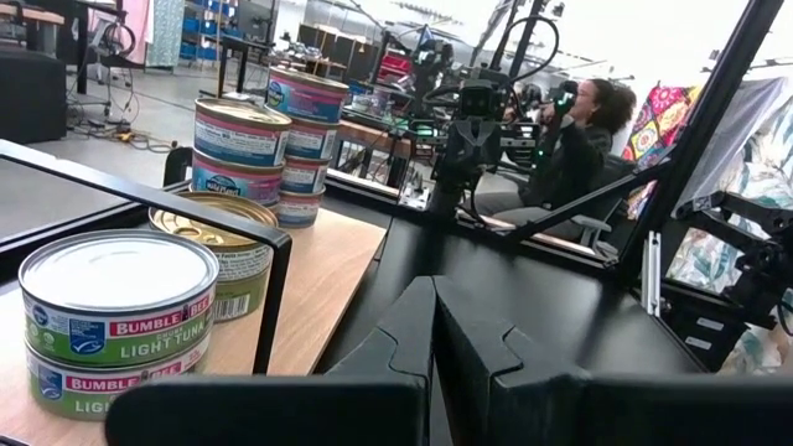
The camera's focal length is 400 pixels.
Tell me which way, left or right, the TCP should go for the can at <117, 284>. left
Tell me which way, left or right, the TCP should go for the green-labelled tin at <76, 392>. left
how far ahead of the gripper tips is the green-labelled tin at <76, 392> along its axis
Measure in cm. Just the number. 5.2
How far must I push the gripper forward so the fingertips line up with the can at <117, 284> (cm)? Just the number. 7.4
tell me up or down in the wrist image to point at the green-labelled tin at <76, 392> down
